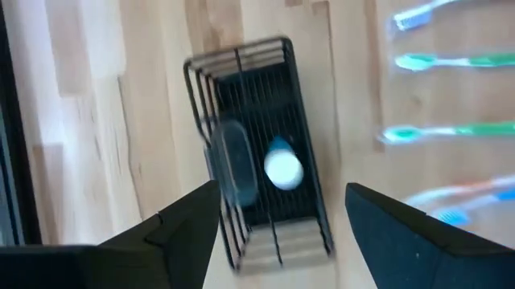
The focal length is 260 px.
- what sideways move puts the gripper in line with the caddy @ column 259, row 148? Tell me briefly.
- 11 mm to the left.
- How much farther forward along the approach axis is the caddy @ column 259, row 148 than the fingertips? Tell me briefly.
- Estimated 190 mm.
